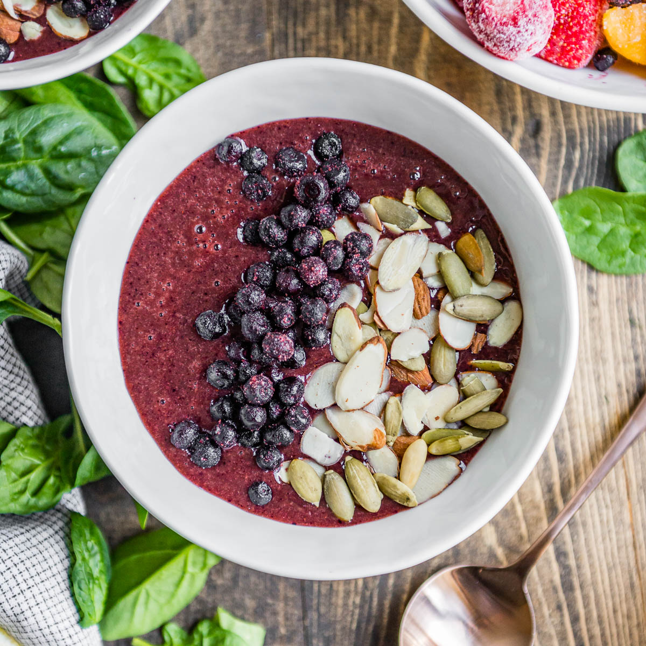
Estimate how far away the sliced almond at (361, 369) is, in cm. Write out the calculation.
Opposite edges: (382, 337), (345, 411)
Physical size ≈ 2.5 cm
Size in the image = √((382 - 345)² + (411 - 337)²) = 83 px
Focal length ≈ 1440 px
Distance = focal length × physical size / size in the image = 1440 × 2.5 / 83 = 43.4 cm
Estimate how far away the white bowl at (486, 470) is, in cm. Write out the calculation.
Opposite edges: (320, 58), (320, 579)
Physical size ≈ 15.4 cm
Size in the image = 579 - 58 = 521 px
Distance = focal length × physical size / size in the image = 1440 × 15.4 / 521 = 42.6 cm
